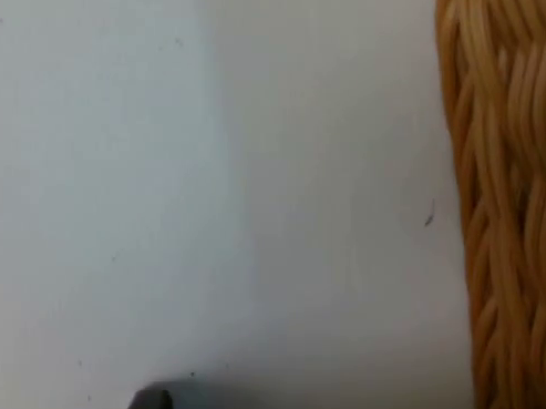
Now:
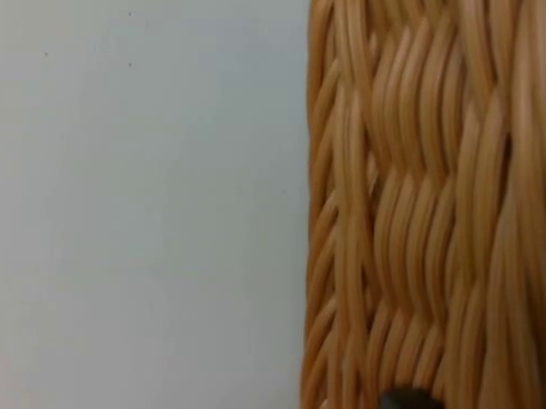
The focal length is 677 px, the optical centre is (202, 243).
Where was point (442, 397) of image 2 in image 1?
moved
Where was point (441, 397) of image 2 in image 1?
moved
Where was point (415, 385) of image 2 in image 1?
moved
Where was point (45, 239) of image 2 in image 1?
out of view
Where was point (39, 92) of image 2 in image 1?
out of view
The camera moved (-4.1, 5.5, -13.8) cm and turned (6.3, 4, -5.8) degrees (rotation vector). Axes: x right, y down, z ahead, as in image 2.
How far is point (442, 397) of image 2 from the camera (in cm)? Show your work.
Same point in image 1: it moved, so can't triangulate
Depth by eye ≈ 12.0 cm
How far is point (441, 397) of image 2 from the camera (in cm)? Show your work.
Same point in image 1: it moved, so can't triangulate
Depth by eye ≈ 12.0 cm
